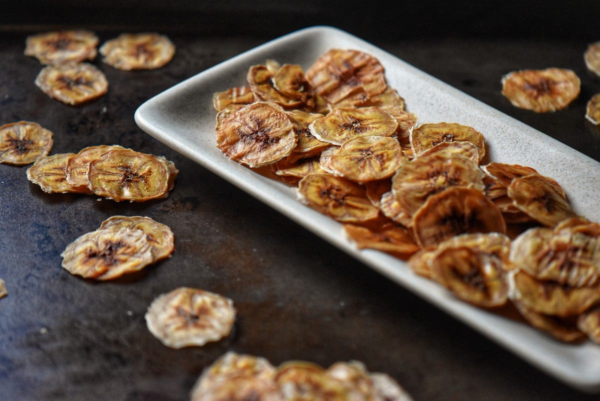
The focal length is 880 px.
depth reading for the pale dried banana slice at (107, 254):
27 cm
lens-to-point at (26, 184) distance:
30 cm
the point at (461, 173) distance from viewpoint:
26 cm
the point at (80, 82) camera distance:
34 cm
